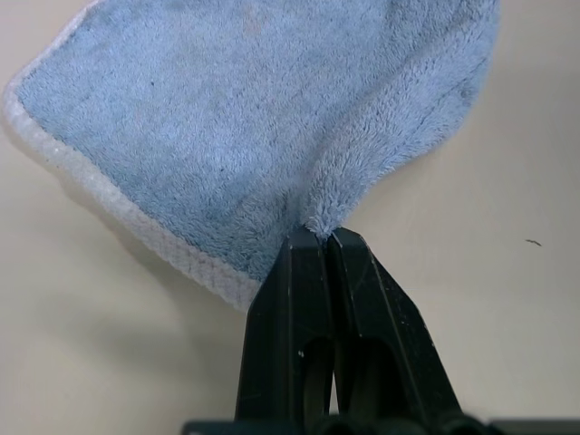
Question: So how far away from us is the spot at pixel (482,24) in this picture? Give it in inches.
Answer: 4.7 inches

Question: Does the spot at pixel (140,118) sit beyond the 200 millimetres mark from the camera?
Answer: nope

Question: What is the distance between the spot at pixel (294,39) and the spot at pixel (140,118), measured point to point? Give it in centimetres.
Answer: 7.0 centimetres

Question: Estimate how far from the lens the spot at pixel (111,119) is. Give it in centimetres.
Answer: 14.4 centimetres

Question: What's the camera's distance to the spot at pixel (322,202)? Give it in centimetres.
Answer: 9.4 centimetres

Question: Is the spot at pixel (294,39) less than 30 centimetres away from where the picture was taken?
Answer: yep

